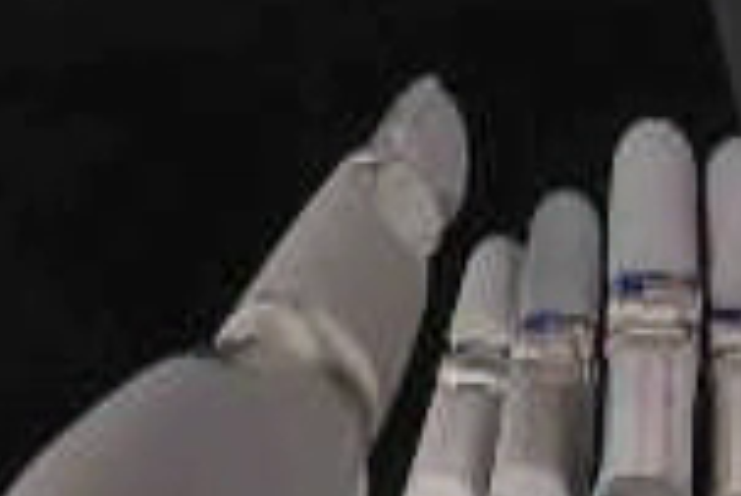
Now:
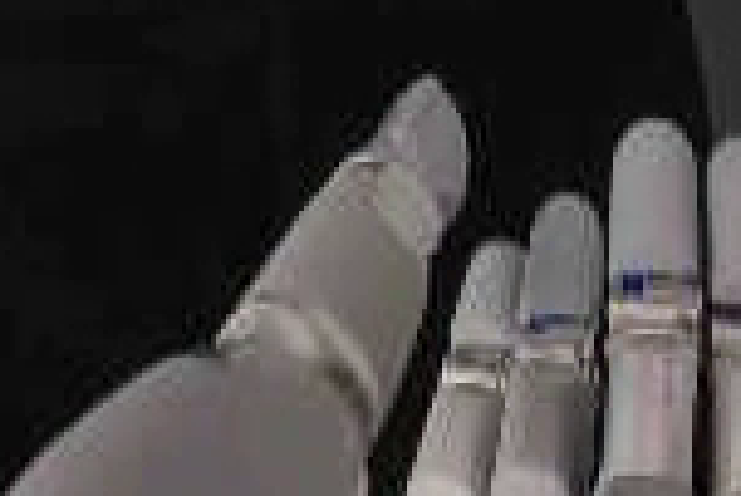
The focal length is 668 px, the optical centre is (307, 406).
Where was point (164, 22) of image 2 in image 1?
[190, 74]
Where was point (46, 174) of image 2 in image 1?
[74, 229]
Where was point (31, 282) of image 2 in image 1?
[61, 339]
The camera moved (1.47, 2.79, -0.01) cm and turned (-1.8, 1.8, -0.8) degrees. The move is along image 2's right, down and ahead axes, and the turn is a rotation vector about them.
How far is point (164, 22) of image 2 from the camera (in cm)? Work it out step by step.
Same point in image 1: (190, 74)
Lens distortion: too large to triangulate
Depth by eye ≈ 83.2 cm
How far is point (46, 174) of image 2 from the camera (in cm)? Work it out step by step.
Same point in image 1: (74, 229)
Lens distortion: too large to triangulate
Depth by eye ≈ 84.8 cm
